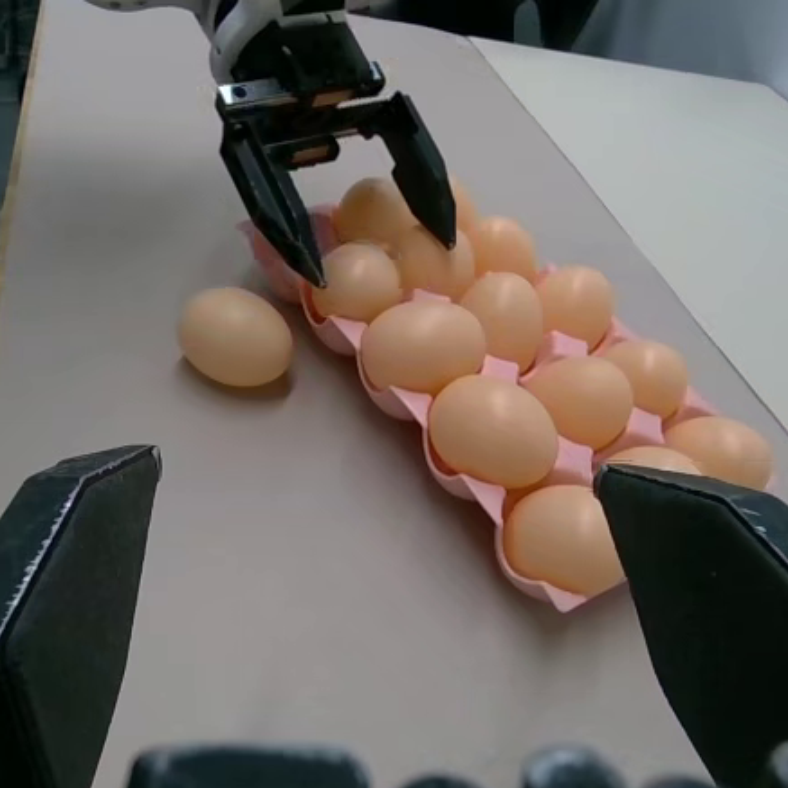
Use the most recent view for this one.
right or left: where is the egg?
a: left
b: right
a
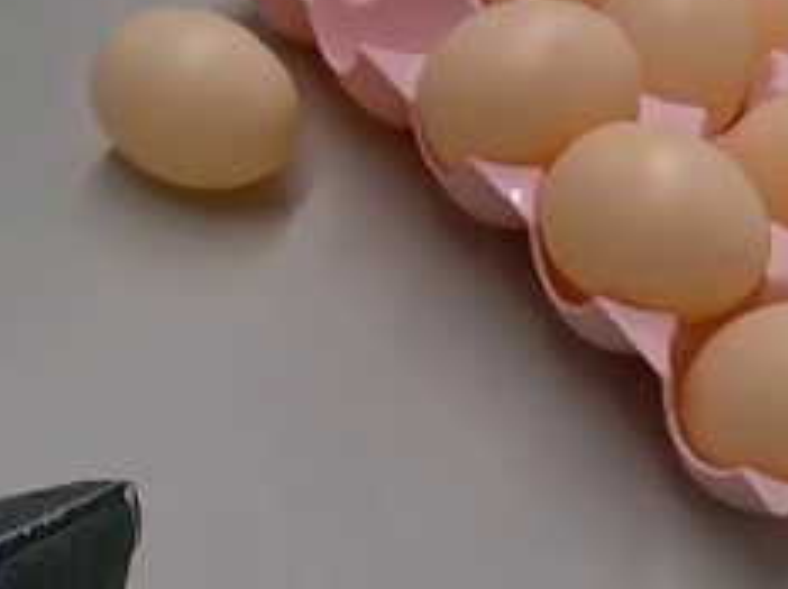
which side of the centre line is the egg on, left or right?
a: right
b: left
a
